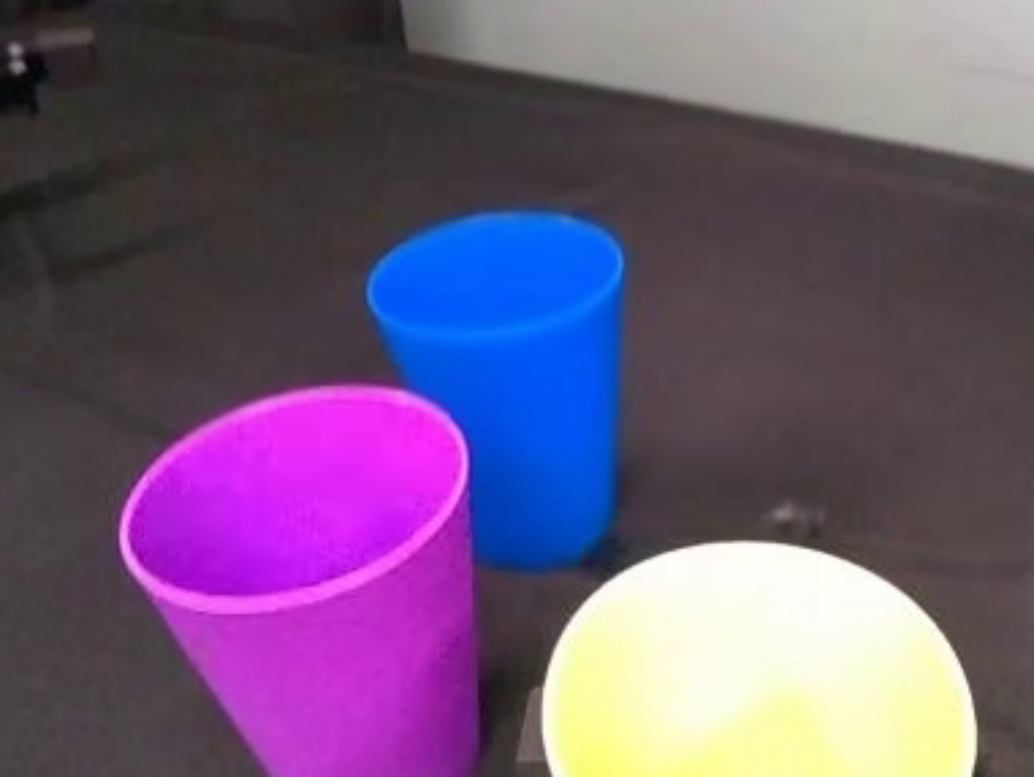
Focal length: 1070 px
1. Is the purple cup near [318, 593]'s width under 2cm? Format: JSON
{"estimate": false}
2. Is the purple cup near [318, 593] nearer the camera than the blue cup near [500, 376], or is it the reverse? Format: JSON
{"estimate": "purple cup"}
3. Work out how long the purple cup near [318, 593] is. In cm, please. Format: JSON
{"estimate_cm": 9.1}
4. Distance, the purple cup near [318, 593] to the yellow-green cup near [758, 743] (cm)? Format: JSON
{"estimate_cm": 7.7}
